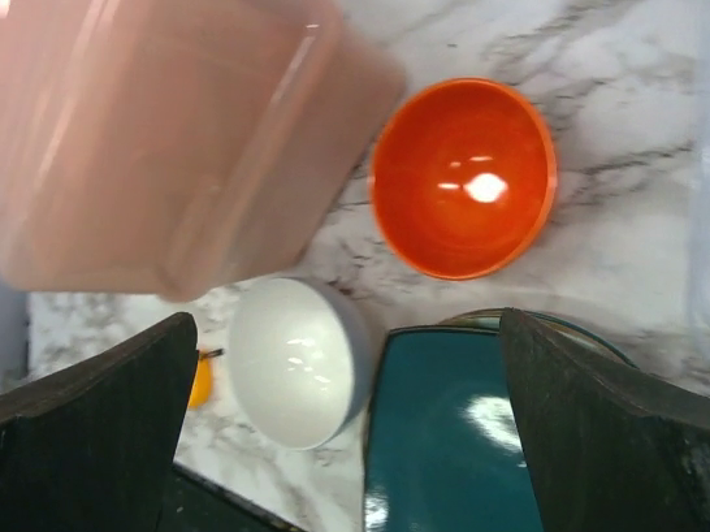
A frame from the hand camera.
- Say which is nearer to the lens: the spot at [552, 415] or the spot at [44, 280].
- The spot at [552, 415] is the nearer one.
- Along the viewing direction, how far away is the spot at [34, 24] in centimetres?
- About 23.1 cm from the camera.
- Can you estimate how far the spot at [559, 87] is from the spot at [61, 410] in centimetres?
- approx 30.5 cm
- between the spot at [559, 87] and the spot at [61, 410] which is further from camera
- It would be the spot at [559, 87].
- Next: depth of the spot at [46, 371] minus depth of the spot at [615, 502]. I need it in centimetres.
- It's 61.3 cm farther away.
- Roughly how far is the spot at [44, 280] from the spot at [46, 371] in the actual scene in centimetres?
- Somewhere around 51.6 cm.
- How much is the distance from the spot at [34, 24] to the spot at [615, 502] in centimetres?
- Around 28.3 cm, point to point.
